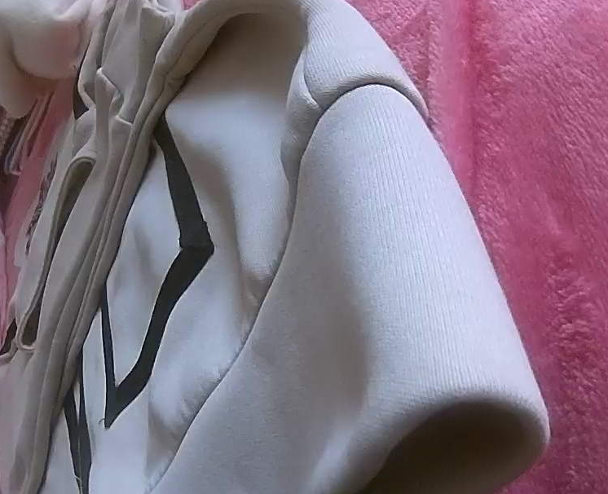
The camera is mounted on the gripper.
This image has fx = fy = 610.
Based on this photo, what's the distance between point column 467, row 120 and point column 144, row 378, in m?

0.175 m

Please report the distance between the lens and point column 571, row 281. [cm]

11.1 cm

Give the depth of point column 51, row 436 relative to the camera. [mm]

386 mm

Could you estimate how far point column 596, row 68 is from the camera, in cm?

12.0 cm

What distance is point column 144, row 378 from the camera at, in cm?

24.8 cm

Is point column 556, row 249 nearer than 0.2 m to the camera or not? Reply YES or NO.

YES

